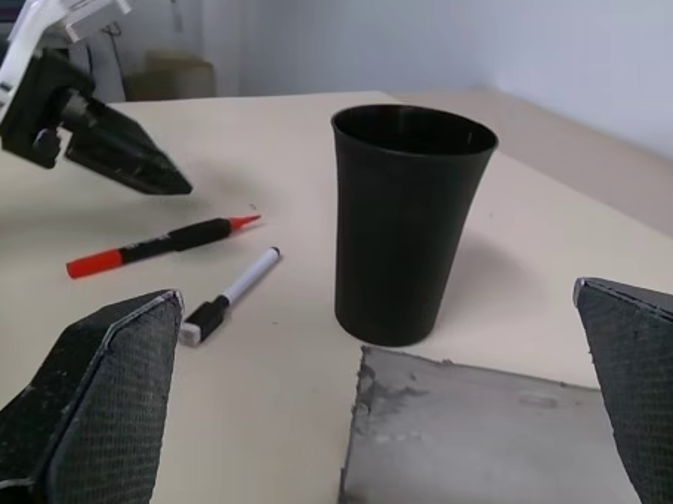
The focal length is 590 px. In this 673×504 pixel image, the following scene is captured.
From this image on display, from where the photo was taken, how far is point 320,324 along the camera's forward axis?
33.8 centimetres

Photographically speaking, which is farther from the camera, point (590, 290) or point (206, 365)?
point (206, 365)

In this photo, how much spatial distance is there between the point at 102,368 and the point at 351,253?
9.36 inches

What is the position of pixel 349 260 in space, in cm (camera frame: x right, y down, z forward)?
(0.7, 0.5, 30.7)

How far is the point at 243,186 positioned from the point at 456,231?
23.3 centimetres

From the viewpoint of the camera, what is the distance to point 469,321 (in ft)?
1.160

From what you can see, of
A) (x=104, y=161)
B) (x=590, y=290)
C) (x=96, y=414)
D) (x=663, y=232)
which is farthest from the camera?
(x=663, y=232)

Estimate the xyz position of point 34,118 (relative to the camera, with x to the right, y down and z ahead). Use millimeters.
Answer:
(-171, -76, 329)

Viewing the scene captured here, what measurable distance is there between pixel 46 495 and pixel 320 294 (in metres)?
0.308

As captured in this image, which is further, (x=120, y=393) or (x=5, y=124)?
(x=5, y=124)

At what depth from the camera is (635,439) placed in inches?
3.28

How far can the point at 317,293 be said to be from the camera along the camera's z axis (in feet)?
1.196

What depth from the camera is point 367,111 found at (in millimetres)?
322

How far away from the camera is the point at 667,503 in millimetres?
74

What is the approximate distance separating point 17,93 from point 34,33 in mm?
34

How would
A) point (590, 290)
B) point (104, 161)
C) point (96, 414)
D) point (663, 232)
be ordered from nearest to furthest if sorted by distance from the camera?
point (96, 414)
point (590, 290)
point (104, 161)
point (663, 232)

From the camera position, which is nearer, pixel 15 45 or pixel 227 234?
pixel 15 45

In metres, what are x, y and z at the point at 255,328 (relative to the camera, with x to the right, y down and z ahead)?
(-0.046, 0.044, 0.330)

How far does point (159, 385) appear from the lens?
0.088 metres

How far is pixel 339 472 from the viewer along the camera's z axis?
24.8cm

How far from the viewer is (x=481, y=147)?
299mm

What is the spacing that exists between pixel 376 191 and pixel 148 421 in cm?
20.6

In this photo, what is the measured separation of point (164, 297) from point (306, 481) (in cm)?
17.3
